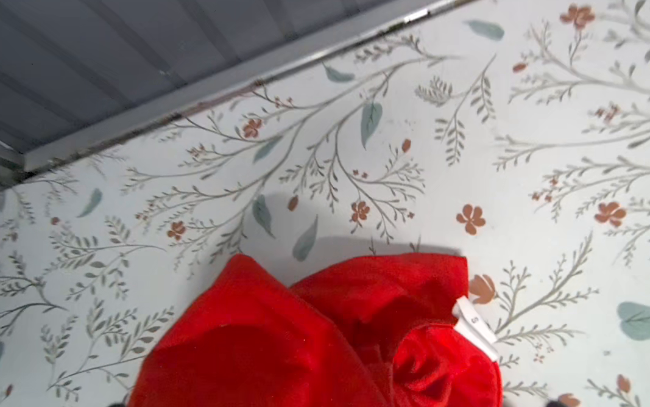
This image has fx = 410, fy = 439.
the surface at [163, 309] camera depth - 297 millimeters
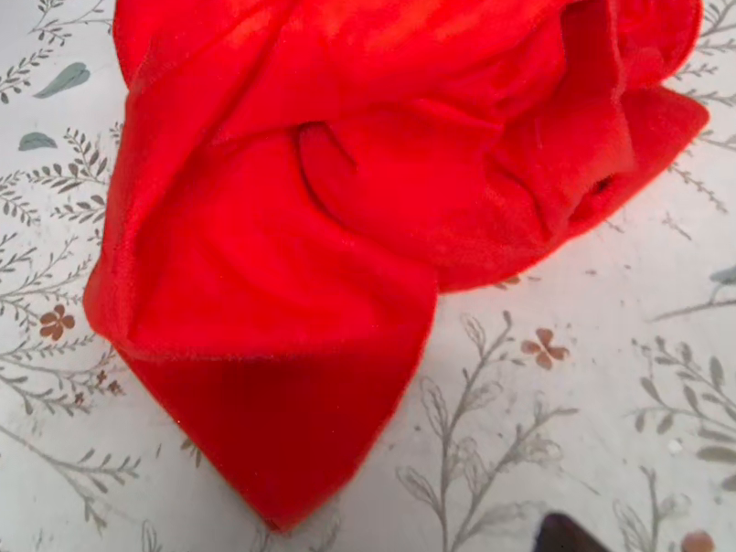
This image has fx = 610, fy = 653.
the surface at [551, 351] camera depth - 210 millimeters
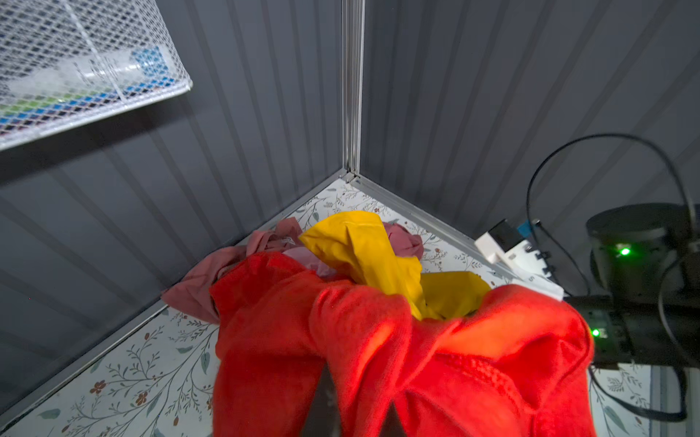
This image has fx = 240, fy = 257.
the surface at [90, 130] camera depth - 307 millimeters
